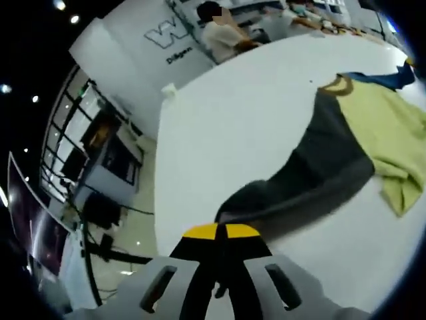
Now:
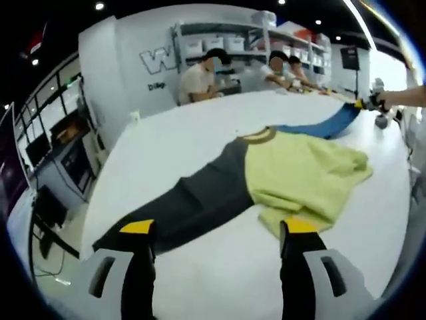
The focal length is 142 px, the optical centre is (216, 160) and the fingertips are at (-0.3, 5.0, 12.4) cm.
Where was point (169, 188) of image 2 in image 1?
[282, 163]
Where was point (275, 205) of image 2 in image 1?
[391, 174]
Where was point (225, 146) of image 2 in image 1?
[314, 100]
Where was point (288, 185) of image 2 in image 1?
[392, 148]
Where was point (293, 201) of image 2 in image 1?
[402, 167]
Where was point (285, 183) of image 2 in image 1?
[389, 145]
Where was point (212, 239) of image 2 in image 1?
[342, 219]
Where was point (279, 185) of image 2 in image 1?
[387, 147]
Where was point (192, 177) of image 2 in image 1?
[300, 146]
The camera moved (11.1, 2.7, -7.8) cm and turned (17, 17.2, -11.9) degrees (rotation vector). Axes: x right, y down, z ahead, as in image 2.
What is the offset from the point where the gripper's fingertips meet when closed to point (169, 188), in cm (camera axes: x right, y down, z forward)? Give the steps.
In image 1: (282, 163)
Lens distortion: too large to triangulate
Estimated depth: about 28.1 cm
Right of the camera: about -9.8 cm
Down from the camera: about 5.9 cm
Offset = (right, down, depth) - fingertips = (-9.8, 5.9, 28.1) - (-0.3, 5.0, 12.4) = (-9.5, 0.9, 15.7) cm
Would the fingertips close on that exact spot? no
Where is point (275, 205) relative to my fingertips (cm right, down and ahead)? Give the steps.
In image 1: (391, 174)
Lens distortion: too large to triangulate
Estimated depth: about 20.1 cm
Right of the camera: about 9.4 cm
Down from the camera: about 7.1 cm
Offset = (right, down, depth) - fingertips = (9.4, 7.1, 20.1) - (-0.3, 5.0, 12.4) = (9.7, 2.1, 7.7) cm
Would the fingertips close on that exact spot? no
